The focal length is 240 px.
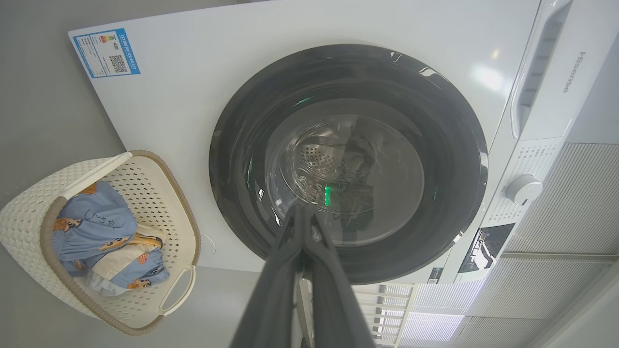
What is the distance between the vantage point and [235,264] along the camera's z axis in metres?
0.637

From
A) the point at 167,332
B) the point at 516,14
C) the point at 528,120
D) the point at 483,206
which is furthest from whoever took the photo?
the point at 167,332

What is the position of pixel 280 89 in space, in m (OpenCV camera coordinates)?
(-0.039, -0.113, 0.341)

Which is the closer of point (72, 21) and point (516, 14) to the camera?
point (516, 14)

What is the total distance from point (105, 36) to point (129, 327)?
0.457m

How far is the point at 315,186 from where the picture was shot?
516 millimetres

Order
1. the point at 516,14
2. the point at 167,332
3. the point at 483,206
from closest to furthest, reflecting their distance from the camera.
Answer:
the point at 516,14 < the point at 483,206 < the point at 167,332

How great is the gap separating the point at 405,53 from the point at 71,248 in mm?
570

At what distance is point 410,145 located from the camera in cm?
39.5

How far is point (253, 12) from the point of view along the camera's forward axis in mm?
318

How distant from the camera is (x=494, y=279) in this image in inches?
65.65

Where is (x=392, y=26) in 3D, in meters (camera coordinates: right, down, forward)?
(0.110, -0.185, 0.307)

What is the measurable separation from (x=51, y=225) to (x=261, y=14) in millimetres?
363

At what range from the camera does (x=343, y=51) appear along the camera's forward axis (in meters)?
0.305

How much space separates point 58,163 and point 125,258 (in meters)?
0.194

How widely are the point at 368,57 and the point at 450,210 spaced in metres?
0.290

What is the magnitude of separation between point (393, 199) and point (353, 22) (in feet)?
1.051

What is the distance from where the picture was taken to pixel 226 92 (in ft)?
1.242

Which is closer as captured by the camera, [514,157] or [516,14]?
[516,14]

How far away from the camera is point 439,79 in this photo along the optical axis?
11.96 inches

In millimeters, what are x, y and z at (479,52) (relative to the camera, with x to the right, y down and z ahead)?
(227, -154, 308)

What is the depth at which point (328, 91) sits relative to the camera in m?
0.344

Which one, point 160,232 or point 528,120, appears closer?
point 528,120
